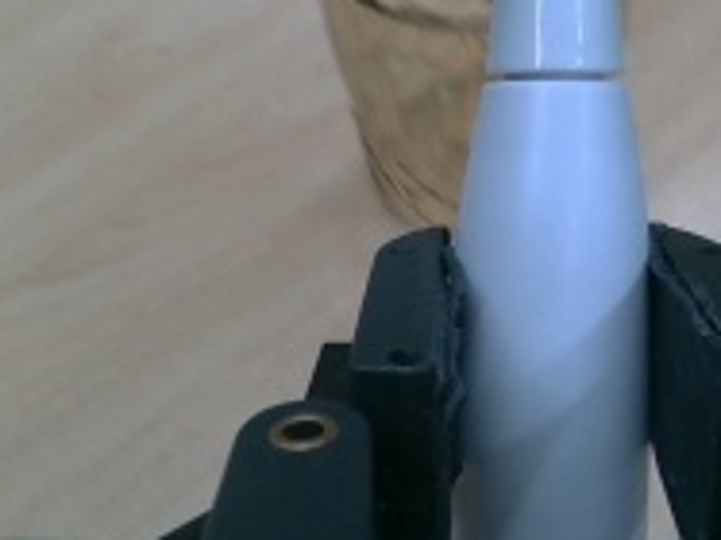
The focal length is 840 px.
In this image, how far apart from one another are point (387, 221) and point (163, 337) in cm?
7.6

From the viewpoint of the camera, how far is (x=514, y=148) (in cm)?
9.1

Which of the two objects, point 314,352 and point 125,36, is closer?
point 314,352

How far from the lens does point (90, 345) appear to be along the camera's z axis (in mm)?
258

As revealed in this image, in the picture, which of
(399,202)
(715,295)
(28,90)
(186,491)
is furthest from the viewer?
(28,90)

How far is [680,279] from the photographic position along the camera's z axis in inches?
3.49

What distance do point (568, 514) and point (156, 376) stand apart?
0.179m

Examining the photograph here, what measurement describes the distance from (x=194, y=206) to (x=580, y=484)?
20.6 centimetres

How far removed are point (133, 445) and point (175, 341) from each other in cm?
3.2

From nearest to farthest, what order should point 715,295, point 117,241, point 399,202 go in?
1. point 715,295
2. point 399,202
3. point 117,241

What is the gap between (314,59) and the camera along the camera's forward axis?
0.300 meters

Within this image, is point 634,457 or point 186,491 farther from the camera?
point 186,491

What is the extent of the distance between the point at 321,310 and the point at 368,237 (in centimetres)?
2.8

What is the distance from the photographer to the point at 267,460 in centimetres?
6.9

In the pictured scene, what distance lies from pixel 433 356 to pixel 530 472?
2.5 centimetres

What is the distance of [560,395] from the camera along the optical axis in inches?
3.56

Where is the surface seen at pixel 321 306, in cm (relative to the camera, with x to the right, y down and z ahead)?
(-1.1, 1.1, 25.5)

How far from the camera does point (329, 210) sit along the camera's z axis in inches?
10.64

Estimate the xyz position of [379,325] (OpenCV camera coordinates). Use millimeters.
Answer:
(2, 5, 82)

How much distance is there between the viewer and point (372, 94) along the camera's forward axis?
0.679 feet

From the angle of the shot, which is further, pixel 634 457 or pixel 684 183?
pixel 684 183

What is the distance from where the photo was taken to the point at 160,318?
260 mm

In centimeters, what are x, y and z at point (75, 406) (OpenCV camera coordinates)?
(-8.0, 3.9, 25.0)
